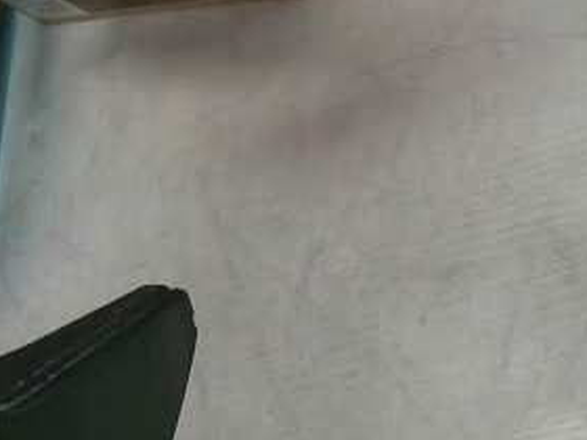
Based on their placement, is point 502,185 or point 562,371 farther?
point 502,185

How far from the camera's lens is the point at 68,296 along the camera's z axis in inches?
16.66

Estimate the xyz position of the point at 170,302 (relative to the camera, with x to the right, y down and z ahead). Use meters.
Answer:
(-0.020, 0.014, 0.148)

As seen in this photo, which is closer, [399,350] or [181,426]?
[399,350]

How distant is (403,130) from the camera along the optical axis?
33.1 cm

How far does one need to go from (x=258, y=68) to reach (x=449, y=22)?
10.1cm

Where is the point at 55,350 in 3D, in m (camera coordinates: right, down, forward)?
(-0.030, 0.017, 0.113)

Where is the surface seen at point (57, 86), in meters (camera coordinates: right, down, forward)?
(-0.130, -0.075, 0.488)

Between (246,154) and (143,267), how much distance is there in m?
0.072

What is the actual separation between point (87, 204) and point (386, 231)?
0.182 meters

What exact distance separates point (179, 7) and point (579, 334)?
0.907ft

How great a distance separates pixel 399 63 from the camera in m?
0.343

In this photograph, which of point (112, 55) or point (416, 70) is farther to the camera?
point (112, 55)

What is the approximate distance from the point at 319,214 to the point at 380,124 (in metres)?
0.045

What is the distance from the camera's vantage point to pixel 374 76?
13.76 inches

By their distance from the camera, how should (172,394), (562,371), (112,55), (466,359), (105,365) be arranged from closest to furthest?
1. (105,365)
2. (172,394)
3. (562,371)
4. (466,359)
5. (112,55)

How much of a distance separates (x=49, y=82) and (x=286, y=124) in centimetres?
18.7

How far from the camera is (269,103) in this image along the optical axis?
0.382m

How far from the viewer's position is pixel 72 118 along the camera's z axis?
47.0cm

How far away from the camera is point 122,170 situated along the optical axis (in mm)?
429

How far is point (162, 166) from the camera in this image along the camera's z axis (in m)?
0.412

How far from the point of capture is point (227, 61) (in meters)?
0.409

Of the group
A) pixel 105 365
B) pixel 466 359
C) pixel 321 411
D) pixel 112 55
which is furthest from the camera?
pixel 112 55
